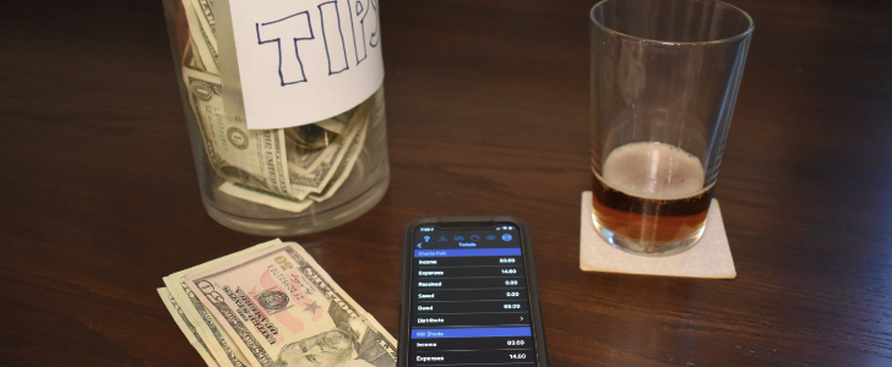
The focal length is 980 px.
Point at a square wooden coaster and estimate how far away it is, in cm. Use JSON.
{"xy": [668, 266], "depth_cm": 61.4}
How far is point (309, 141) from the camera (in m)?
0.642
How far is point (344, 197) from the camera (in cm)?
66.4
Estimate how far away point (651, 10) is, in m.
0.620
